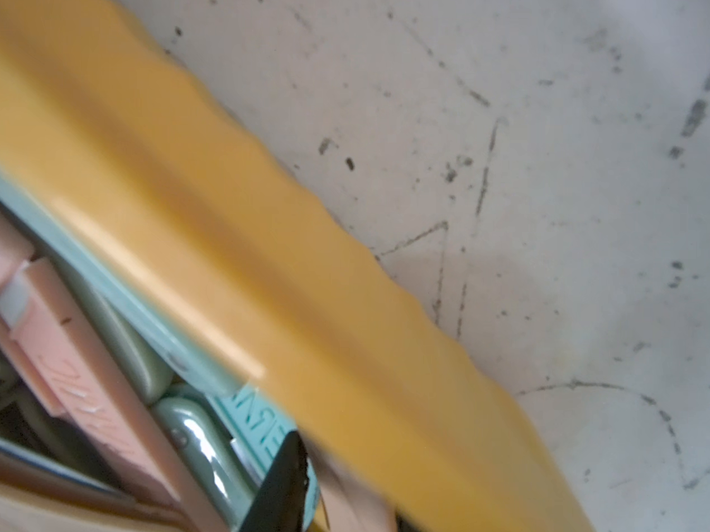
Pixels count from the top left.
- depth from camera for the pink handle at (353, 519)
- About 10.0 cm.
- Pixel (447, 23) and pixel (213, 511): which of them is farther from the lens?
- Pixel (213, 511).
- How far away does pixel (534, 178) sit from the point where this was shot?
- About 8.5 cm.
- Depth estimate for pixel (39, 254), please.
- About 7.8 cm.
